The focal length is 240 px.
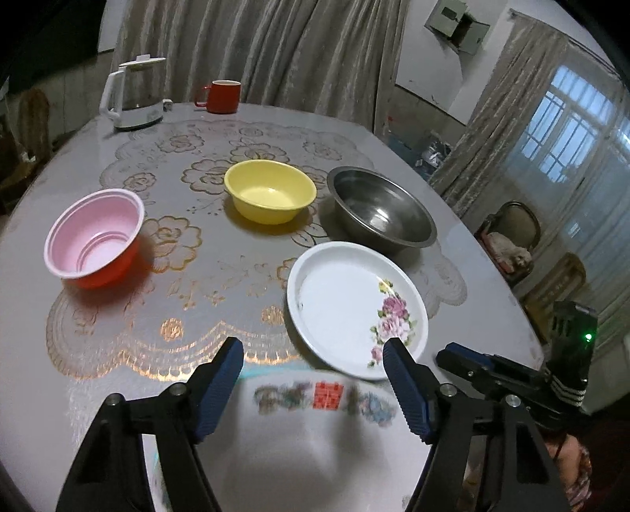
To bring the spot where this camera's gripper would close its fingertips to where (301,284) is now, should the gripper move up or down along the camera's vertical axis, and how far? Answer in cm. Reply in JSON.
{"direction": "up", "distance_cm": 2.5}

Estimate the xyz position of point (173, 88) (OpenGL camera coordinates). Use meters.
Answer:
(-0.947, 1.264, -1.066)

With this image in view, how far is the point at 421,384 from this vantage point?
0.08 m

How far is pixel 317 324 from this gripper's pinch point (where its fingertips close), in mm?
90

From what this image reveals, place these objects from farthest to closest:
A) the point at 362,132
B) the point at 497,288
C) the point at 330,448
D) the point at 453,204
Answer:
1. the point at 453,204
2. the point at 362,132
3. the point at 497,288
4. the point at 330,448

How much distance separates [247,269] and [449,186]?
255.4 centimetres

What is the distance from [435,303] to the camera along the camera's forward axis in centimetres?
30.2

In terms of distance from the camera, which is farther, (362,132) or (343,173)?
(362,132)

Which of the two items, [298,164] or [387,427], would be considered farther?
[298,164]

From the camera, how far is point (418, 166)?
7.633ft

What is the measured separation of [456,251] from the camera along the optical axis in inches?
16.39

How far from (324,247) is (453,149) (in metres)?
2.57

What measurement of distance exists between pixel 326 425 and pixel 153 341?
0.503ft

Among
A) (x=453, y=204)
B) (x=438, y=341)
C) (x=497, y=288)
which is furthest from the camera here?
(x=453, y=204)

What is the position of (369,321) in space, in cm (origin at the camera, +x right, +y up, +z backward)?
(5.8, -4.8, -24.3)

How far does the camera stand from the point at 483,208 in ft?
6.18

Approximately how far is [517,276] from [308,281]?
1.94 metres

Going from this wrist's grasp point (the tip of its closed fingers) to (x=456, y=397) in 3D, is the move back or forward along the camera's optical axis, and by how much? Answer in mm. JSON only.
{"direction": "back", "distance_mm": 64}

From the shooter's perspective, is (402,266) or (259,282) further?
(402,266)

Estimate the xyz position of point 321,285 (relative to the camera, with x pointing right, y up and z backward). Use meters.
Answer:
(0.009, -0.011, -0.249)

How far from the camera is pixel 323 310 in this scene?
9.12 inches

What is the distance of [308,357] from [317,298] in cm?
5.9

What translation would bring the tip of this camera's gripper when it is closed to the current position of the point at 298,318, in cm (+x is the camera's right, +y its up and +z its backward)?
(-1.2, -0.1, -6.5)

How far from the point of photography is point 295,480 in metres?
0.13

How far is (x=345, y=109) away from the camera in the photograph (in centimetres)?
145.1

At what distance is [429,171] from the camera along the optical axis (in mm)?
2251

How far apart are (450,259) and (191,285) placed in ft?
1.34
